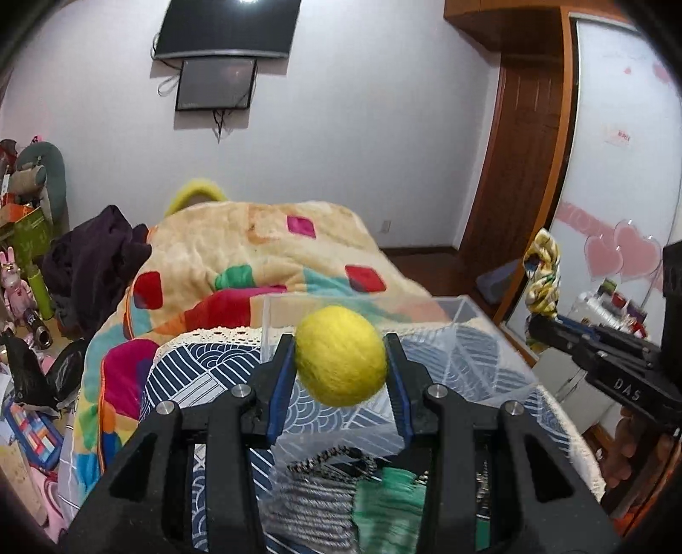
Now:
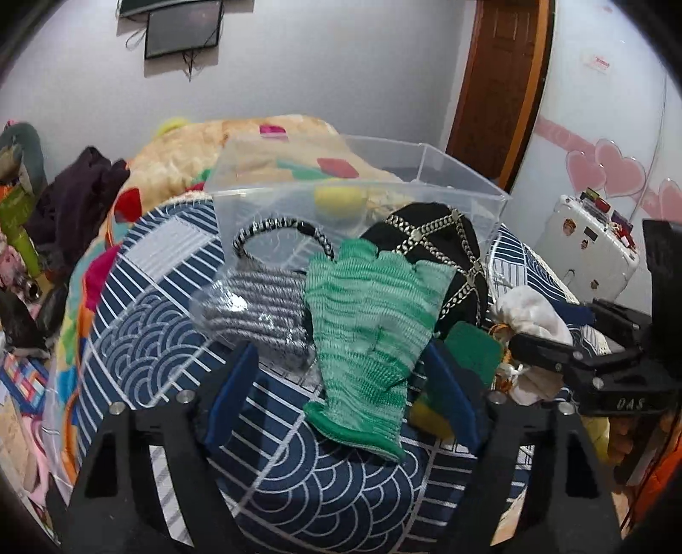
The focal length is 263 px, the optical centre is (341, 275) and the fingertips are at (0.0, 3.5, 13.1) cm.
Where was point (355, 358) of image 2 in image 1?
out of view
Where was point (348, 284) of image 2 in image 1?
[392, 512]
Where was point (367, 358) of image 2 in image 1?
out of view
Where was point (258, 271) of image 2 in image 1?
[310, 485]
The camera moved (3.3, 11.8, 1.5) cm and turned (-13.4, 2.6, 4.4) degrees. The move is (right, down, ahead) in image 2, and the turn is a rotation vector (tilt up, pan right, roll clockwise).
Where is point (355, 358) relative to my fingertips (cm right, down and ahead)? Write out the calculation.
Match in image 1: out of view, so can't triangulate
Depth ≈ 11.3 cm
Right of the camera = (x - centre x) * depth / focal length = (355 - 341) * 11.3 / 263 = 0.6 cm
Down from the camera = (y - centre y) * depth / focal length = (358 - 275) * 11.3 / 263 = 3.6 cm
Offset = (right, down, depth) - fingertips = (0.6, 3.6, 11.3) - (0.0, 3.5, 13.1) = (0.6, 0.1, -1.8) cm
Is that point where the fingertips would close? yes
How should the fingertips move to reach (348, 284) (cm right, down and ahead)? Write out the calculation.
Match in image 1: (392, 512)
Lens distortion: too large to triangulate
Depth ≈ 13.5 cm
Right of the camera = (x - centre x) * depth / focal length = (348 - 341) * 13.5 / 263 = 0.4 cm
Down from the camera = (y - centre y) * depth / focal length = (284 - 275) * 13.5 / 263 = 0.5 cm
Offset = (right, down, depth) - fingertips = (0.4, 0.5, 13.5) - (0.0, 3.5, 13.1) = (0.4, -3.0, 0.4) cm
Is that point where the fingertips would close? no
